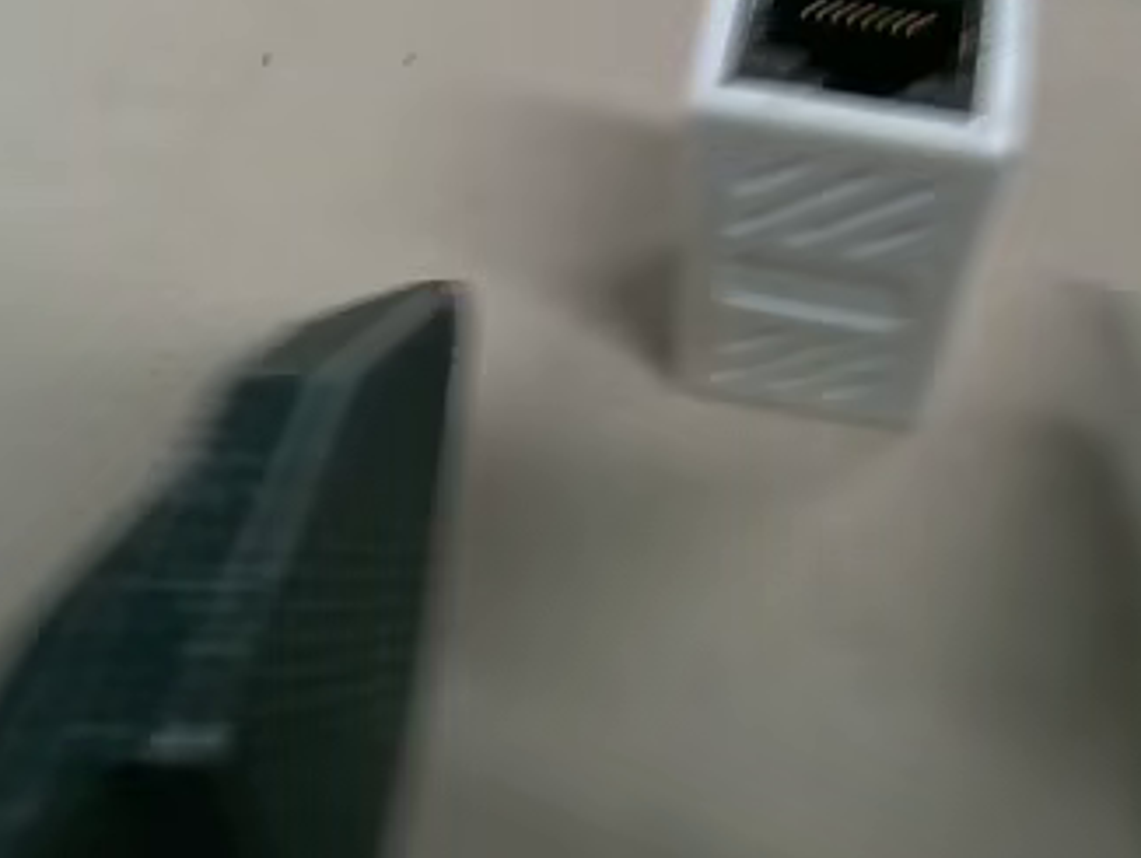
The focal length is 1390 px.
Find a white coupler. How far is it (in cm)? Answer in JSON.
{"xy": [852, 162], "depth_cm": 8.4}
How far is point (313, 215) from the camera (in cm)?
11.4
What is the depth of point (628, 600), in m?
0.10
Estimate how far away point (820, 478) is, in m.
0.10
